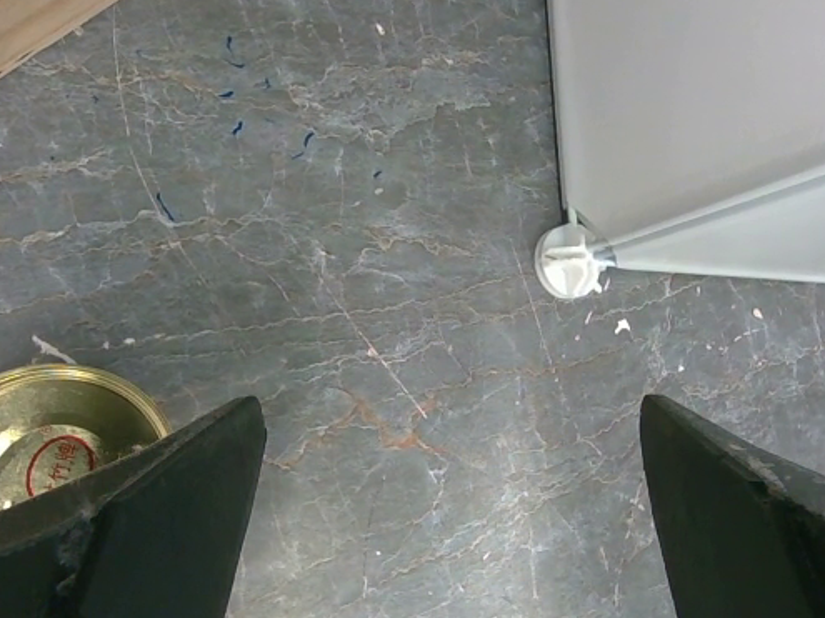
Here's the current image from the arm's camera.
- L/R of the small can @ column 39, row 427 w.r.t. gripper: left
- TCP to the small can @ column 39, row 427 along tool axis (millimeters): 10
